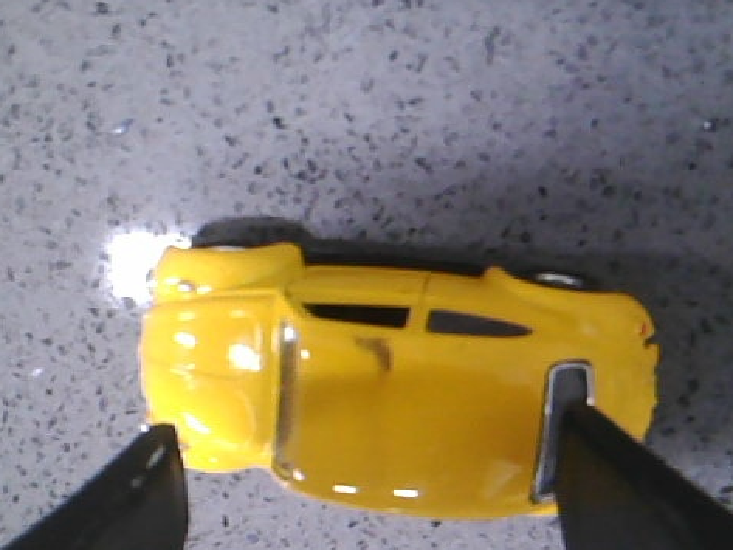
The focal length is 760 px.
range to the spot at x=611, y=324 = 14 cm
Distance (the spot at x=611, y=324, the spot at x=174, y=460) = 8 cm
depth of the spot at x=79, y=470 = 19 cm
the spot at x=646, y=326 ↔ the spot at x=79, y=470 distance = 14 cm
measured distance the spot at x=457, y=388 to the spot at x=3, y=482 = 13 cm
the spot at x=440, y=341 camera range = 13 cm
